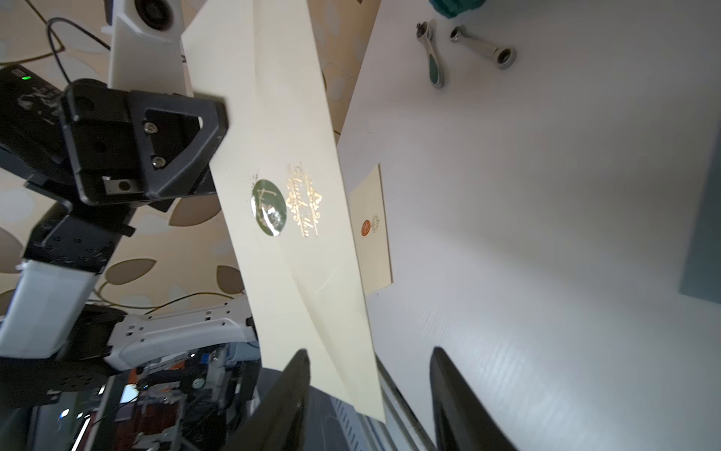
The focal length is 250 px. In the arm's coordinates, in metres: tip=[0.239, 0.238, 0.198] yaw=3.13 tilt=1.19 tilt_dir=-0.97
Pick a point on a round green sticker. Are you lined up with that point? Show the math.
Round green sticker: pixel (269, 202)
Going straight down, the gripper lands at: (569, 351)
Gap right in the picture ≈ -0.052 m
Gap up in the picture ≈ 0.075 m
Picture right, in the arm's axes = (cos(yaw), sin(yaw)) = (cos(3.13), sin(3.13)) = (-1.000, 0.012)
Picture up, in the arm's axes = (-sin(yaw), cos(yaw)) = (-0.012, -1.000)
Move = gap right · picture right + gap up · picture up = -0.052 · (-1.000, 0.012) + 0.075 · (-0.012, -1.000) = (0.051, -0.076) m
New position = tip + move = (0.239, 0.238) + (0.051, -0.076) = (0.290, 0.162) m
Length of the move = √(0.051² + (-0.076)²) = 0.092 m
Lined up (within 0.02 m)? 0.092 ≥ 0.02, so no
